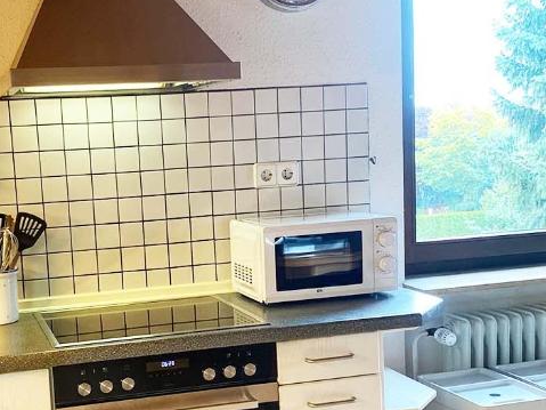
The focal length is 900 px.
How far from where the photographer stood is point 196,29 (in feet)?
8.13

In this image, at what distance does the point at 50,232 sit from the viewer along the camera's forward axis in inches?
108

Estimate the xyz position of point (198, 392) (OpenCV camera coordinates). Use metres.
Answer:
(-0.19, 0.49, 2.32)

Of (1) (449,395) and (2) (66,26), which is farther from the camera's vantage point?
(1) (449,395)

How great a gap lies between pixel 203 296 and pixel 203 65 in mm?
820

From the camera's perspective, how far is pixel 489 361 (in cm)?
324

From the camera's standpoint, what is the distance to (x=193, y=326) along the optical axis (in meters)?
2.43

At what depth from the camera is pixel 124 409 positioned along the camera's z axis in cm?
225

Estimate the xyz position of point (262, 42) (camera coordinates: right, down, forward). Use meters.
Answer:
(-0.04, -0.52, 2.96)

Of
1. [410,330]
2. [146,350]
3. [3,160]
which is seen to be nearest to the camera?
[146,350]

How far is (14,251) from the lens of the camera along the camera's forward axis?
2530 millimetres

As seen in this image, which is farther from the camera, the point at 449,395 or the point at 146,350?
the point at 449,395

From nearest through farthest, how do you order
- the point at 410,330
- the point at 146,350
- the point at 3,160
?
1. the point at 146,350
2. the point at 3,160
3. the point at 410,330

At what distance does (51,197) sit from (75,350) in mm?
705

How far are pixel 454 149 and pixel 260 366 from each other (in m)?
1.34

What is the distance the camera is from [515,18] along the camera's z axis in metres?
3.41

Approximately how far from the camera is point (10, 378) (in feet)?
7.13

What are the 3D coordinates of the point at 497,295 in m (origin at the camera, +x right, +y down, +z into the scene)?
(0.80, 0.33, 3.35)

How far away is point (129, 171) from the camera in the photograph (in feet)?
9.28

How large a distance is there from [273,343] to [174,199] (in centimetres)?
69

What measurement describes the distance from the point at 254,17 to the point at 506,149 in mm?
1113

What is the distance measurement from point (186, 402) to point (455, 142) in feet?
5.11

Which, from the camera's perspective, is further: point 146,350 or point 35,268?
point 35,268
